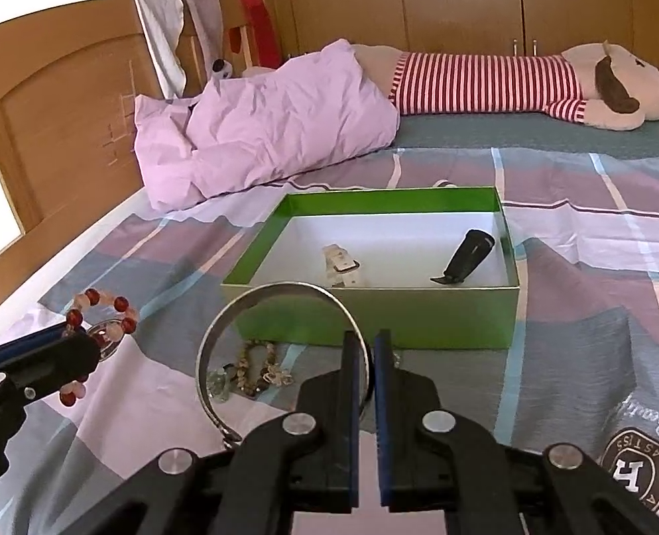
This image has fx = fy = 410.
depth difference (the surface at x=596, y=10 farther than the surface at x=634, y=133) (centimetres) = 14
depth difference (the surface at x=500, y=123 farther than the surface at x=534, y=153) (centimetres) = 21
depth difference (the surface at x=374, y=6 farther than the surface at x=52, y=230) (centimetres) = 50
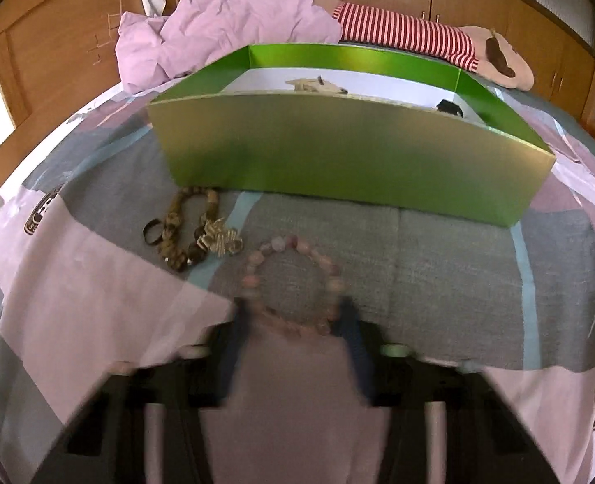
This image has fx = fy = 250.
depth difference (the surface at x=126, y=58 farther than the surface at x=298, y=259) (centimetres) = 20
depth difference (the surface at x=371, y=164 farther than the surface at x=210, y=411) (centimetres) = 5
depth difference (the surface at x=262, y=279 farther than the surface at x=353, y=446) (centimetres) = 5
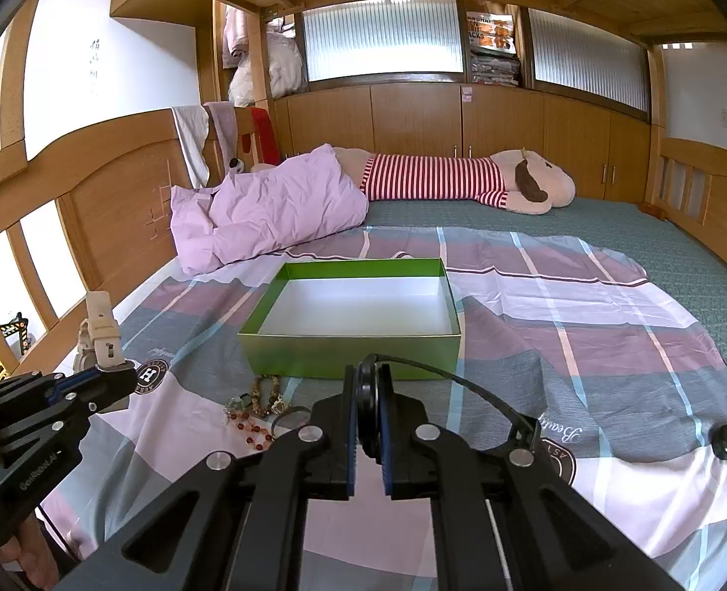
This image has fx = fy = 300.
depth difference (the surface at x=414, y=178 farther than the surface at x=587, y=493) (centimetres) = 84
depth difference (the surface at x=264, y=253 farther than the surface at x=364, y=484) (centimetres) = 48
depth difference (the surface at x=151, y=87 farther than the surface at x=422, y=501) (centimetres) = 130
